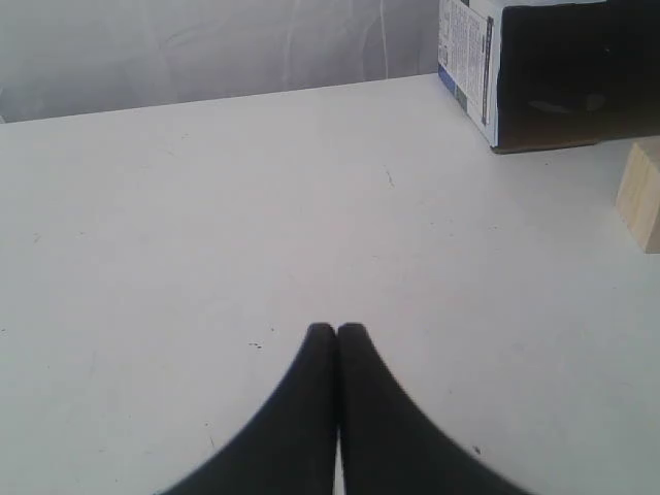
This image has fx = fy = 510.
the point at (532, 189) distance from lens: 47.8cm
range delta the point at (590, 473) minus the point at (234, 461): 19.1cm
the point at (458, 422)–the point at (590, 473) distance: 6.7cm
the point at (470, 242) depth: 42.2cm
the point at (166, 348) z-depth: 35.1cm
